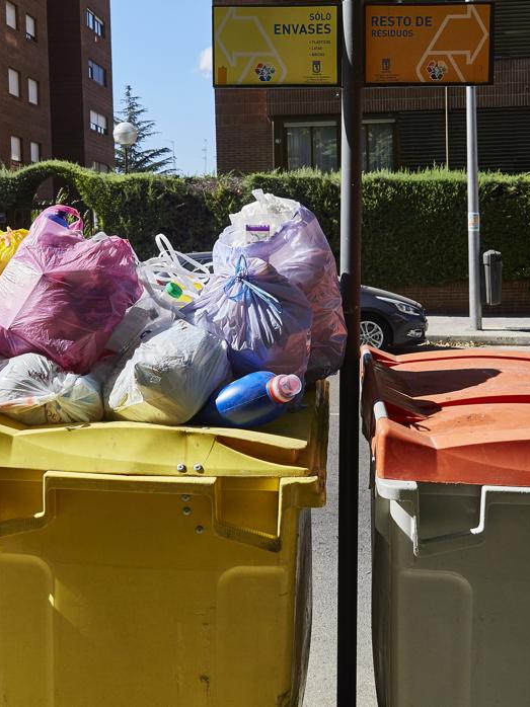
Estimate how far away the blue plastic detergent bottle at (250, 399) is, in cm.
237.5
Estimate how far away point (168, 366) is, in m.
2.381
